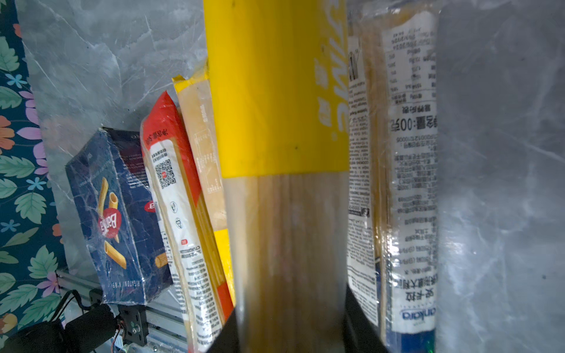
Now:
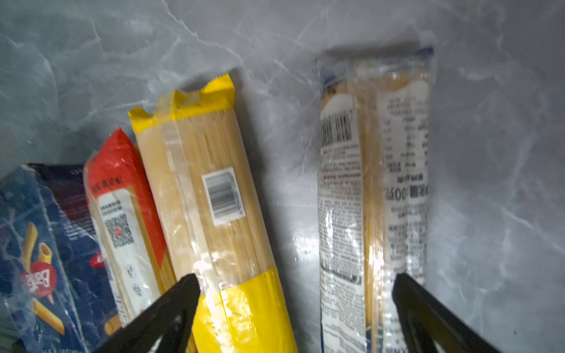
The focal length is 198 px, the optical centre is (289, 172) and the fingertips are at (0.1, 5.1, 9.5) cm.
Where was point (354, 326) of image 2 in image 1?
[364, 260]
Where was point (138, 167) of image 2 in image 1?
[179, 122]
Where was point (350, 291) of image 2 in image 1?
[359, 225]
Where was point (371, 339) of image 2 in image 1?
[380, 271]
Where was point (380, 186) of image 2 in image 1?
[385, 118]
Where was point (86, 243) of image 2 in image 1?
[141, 192]
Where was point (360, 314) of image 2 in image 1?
[369, 246]
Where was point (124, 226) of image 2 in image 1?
[169, 169]
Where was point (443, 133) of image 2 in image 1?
[456, 68]
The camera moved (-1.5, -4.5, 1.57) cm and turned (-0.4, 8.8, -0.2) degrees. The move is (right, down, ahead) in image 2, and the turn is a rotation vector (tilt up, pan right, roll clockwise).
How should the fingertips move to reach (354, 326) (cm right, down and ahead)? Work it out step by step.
Same point in image 1: (364, 260)
Lens distortion: small
Without the rotation = (364, 260) rotated by (0.4, -8.8, 0.2) degrees = (330, 255)
Parallax in y = 255 - 326 = -71 px
Pixels from centre = 255 - 172 = 83 px
Depth = (focal length * move down - pixels from centre * move ahead) / parallax = (198 * (-4.5) - 83 * 1.57) / (-71) = (-891 - 130.31) / (-71) = -1021.31 / (-71) = 14.4 cm
Right of the camera ≈ 4.7 cm
Down from the camera ≈ 10.5 cm
Offset = (right, down, depth) - fingertips = (4.7, 10.5, 14.4) - (0.1, 5.1, 9.5) = (4.6, 5.4, 4.9) cm
Between the fingers? no
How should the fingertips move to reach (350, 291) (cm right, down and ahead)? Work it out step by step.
Same point in image 1: (359, 225)
Lens distortion: small
Without the rotation = (359, 225) rotated by (0.4, -8.8, 0.2) degrees = (326, 222)
Parallax in y = 222 - 291 = -69 px
Pixels from centre = 222 - 172 = 50 px
Depth = (focal length * move down - pixels from centre * move ahead) / parallax = (198 * (-4.5) - 50 * 1.57) / (-69) = (-891 - 78.5) / (-69) = -969.5 / (-69) = 14.1 cm
Right of the camera ≈ 4.3 cm
Down from the camera ≈ 8.0 cm
Offset = (right, down, depth) - fingertips = (4.3, 8.0, 14.1) - (0.1, 5.1, 9.5) = (4.2, 2.9, 4.6) cm
Between the fingers? no
